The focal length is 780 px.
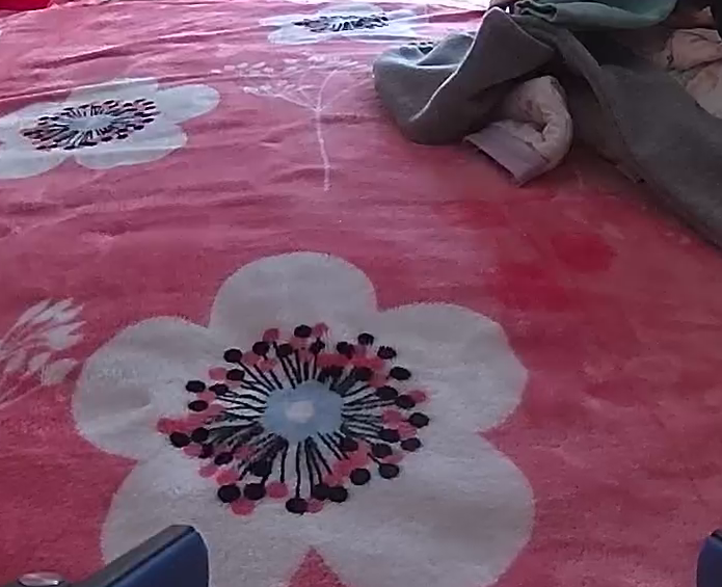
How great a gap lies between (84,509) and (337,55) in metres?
0.620

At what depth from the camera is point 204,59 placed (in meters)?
0.791

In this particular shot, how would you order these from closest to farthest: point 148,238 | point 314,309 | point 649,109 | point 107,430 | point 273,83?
point 107,430 < point 314,309 < point 148,238 < point 649,109 < point 273,83

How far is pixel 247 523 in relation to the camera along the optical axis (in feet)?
0.954

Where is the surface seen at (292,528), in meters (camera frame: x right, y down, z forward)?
(-0.028, 0.090, 0.290)

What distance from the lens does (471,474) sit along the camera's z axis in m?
0.316

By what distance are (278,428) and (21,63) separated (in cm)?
65.2

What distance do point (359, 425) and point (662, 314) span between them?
19.0 cm

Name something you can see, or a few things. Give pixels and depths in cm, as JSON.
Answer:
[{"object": "pink flowered blanket", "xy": [552, 332], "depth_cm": 39.5}]

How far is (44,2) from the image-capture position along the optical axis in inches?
41.61

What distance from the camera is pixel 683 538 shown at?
284mm

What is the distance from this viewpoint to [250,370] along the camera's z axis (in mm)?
374

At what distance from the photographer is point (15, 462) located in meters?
0.308

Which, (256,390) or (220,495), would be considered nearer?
(220,495)

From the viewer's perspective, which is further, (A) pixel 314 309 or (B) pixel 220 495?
(A) pixel 314 309

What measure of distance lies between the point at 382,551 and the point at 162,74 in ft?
1.975

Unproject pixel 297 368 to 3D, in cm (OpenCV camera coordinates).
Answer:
(-3.1, 3.6, 37.1)

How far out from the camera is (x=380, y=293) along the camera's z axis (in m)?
0.418
